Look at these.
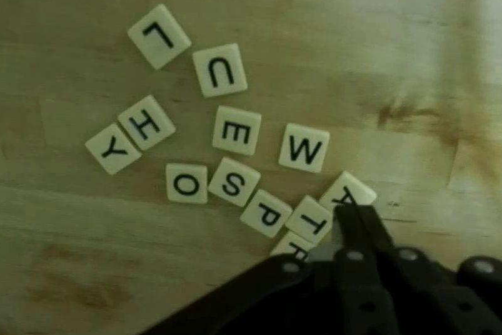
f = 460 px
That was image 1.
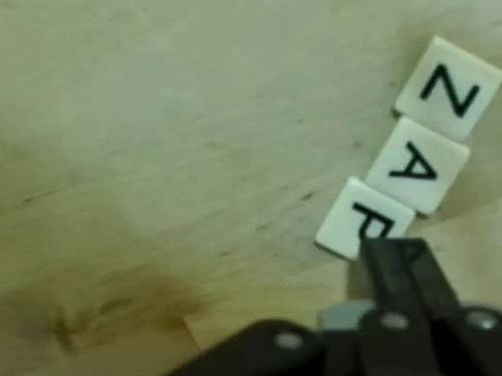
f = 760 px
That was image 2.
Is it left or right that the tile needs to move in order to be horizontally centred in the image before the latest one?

right

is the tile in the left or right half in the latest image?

right

